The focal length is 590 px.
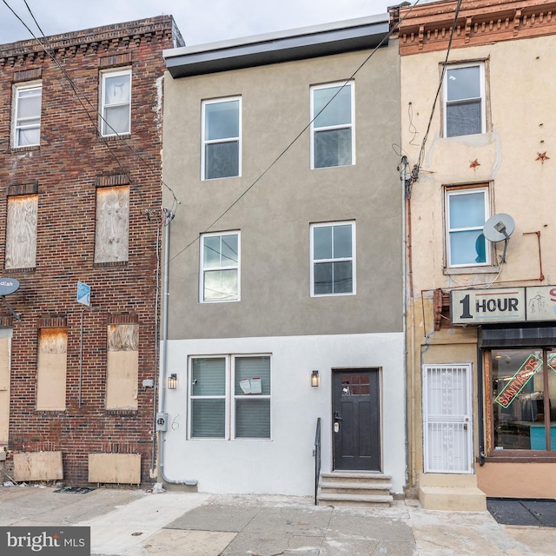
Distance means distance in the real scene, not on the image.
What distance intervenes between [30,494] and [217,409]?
3.85m

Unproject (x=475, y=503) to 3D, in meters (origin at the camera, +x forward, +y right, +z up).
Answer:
(9.34, 3.16, -3.60)

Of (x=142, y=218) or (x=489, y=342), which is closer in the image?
(x=489, y=342)

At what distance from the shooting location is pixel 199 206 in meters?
12.0

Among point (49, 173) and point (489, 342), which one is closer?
point (489, 342)

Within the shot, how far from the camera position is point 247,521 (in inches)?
358

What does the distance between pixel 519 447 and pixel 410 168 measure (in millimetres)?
5357

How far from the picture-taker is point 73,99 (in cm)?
1292

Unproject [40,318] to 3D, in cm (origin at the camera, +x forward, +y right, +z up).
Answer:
(1242, -504, -86)

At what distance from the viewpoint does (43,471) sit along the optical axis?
11.8 meters

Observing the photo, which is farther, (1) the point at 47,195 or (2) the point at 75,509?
(1) the point at 47,195

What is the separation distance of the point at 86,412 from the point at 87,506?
2207mm

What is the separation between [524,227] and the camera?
1034 centimetres

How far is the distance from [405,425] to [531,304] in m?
3.00

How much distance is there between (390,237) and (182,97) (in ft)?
17.5

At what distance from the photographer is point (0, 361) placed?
12633mm

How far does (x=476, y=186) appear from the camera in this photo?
35.4 feet

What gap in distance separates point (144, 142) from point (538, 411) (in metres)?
9.27

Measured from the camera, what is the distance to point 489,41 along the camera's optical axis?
11.0 m

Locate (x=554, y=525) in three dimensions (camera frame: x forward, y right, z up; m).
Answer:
(8.61, 4.07, -3.64)

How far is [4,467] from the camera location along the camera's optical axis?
12148 mm
